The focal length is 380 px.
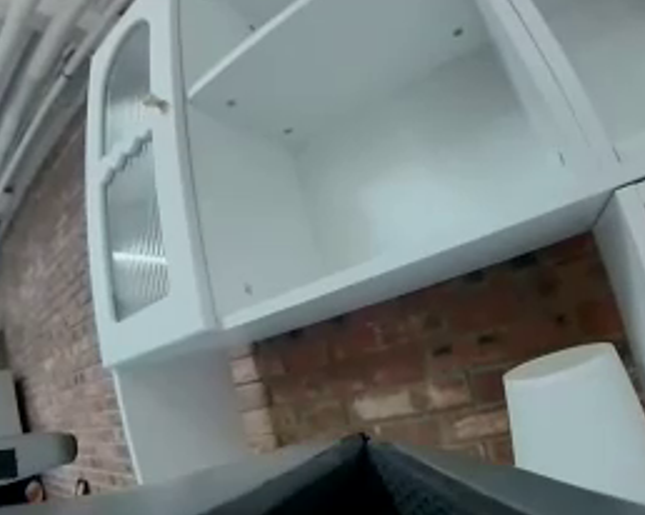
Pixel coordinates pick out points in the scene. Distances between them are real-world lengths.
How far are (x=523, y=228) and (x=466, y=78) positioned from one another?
0.33m

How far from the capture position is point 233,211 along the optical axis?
1.654 feet

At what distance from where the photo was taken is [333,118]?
609mm

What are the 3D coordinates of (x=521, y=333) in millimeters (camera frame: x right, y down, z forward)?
(289, 113, 500)

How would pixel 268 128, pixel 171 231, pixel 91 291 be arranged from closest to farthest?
pixel 171 231, pixel 268 128, pixel 91 291

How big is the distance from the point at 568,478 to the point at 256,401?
66.6 cm

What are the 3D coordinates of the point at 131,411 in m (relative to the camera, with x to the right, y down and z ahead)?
(-0.311, 0.243, 0.562)

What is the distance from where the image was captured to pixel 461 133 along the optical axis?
1.649 ft

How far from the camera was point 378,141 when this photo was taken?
0.58 meters

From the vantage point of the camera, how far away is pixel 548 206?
234 millimetres

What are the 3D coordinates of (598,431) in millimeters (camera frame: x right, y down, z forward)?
(225, 146, 246)

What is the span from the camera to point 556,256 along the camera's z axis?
0.47m

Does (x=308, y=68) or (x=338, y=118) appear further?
(x=338, y=118)

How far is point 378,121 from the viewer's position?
0.58 meters

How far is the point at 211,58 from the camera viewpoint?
1.848ft

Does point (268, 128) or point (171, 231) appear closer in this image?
point (171, 231)

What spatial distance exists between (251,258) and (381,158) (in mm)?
254

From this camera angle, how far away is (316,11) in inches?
15.49

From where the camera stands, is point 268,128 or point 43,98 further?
point 43,98

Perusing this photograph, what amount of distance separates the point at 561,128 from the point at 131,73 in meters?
0.66

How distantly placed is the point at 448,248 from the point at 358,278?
0.08 m

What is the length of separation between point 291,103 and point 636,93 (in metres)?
0.48

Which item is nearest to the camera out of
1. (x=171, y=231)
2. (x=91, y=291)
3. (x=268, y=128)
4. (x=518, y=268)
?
(x=171, y=231)
